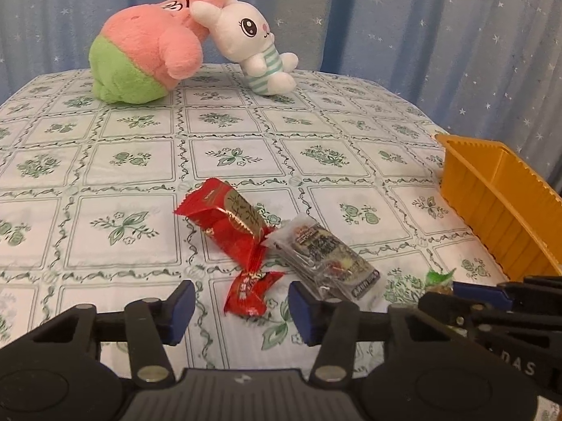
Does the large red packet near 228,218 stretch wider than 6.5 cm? no
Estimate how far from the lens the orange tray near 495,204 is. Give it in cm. 21.6 cm
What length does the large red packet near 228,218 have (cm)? 6.2 cm
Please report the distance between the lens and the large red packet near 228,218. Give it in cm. 18.9 cm
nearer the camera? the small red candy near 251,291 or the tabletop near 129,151 the small red candy
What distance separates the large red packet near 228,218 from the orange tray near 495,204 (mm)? 251 mm
